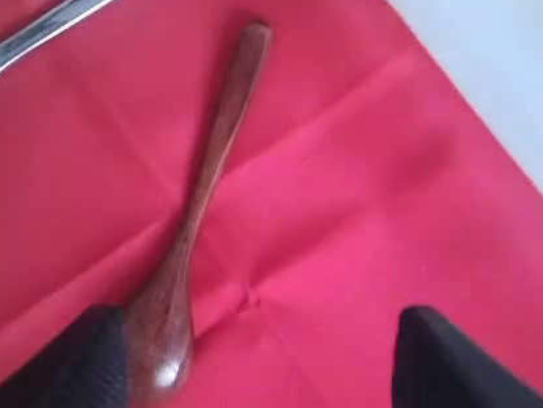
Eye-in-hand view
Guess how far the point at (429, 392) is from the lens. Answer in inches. 4.0 inches
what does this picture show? it shows a wooden spoon on a red cloth, seen from just above a gripper.
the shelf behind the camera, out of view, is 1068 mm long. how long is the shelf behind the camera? the shelf is 1068 mm long.
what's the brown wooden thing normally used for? stirring or scooping food
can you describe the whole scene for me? a brown wooden spoon is lying on a creased red cloth, with a bit of a shiny metal object showing in the top left corner. a pale surface shows past the cloth's edge at the top right. two dark, blurry gripper fingers poke in along the bottom.
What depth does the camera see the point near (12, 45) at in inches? 11.0 inches
